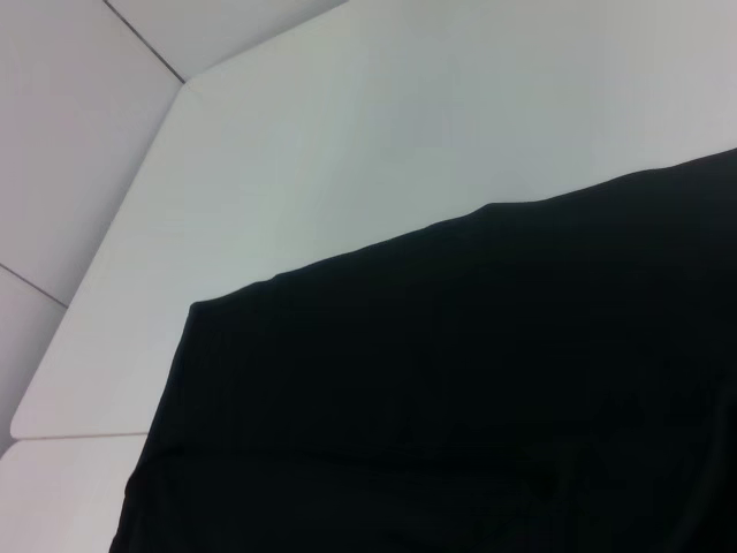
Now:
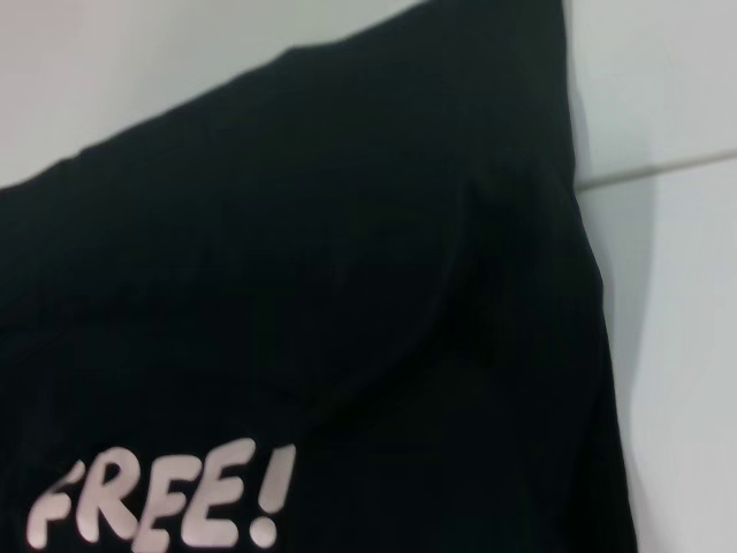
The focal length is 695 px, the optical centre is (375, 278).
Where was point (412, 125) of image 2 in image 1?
[636, 301]
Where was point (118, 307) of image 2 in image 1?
[322, 444]
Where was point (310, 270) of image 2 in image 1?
[529, 441]
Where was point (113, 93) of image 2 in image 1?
[309, 224]
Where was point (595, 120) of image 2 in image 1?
out of view
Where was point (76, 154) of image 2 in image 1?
[272, 278]
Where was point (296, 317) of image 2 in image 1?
[517, 491]
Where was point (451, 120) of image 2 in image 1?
[682, 302]
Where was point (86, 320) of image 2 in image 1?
[290, 453]
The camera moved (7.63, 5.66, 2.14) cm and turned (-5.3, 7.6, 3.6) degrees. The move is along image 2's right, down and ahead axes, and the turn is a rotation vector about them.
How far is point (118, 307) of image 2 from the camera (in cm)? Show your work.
In image 1: (322, 444)
Lens distortion: small
Without the rotation = (322, 444) rotated by (5.3, -7.6, -3.6) degrees = (238, 386)
Shift in x = 238 - 118 = 120 px
Pixels from centre = 238 - 375 = -137 px
Depth = (focal length * move right - pixels from centre * move ahead) / shift = (695 * 7.63 - (-137) * 2.14) / 120 = (5302.85 - (-293.18)) / 120 = 5596.03 / 120 = 46.6 cm
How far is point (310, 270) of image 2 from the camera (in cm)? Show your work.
In image 1: (529, 441)
Lens distortion: small
Without the rotation = (529, 441) rotated by (5.3, -7.6, -3.6) degrees = (440, 365)
Shift in x = 440 - 310 = 130 px
Pixels from centre = 440 - 375 = 65 px
Depth = (focal length * move right - pixels from centre * move ahead) / shift = (695 * 7.63 - 65 * 2.14) / 130 = (5302.85 - 139.1) / 130 = 5163.75 / 130 = 39.7 cm
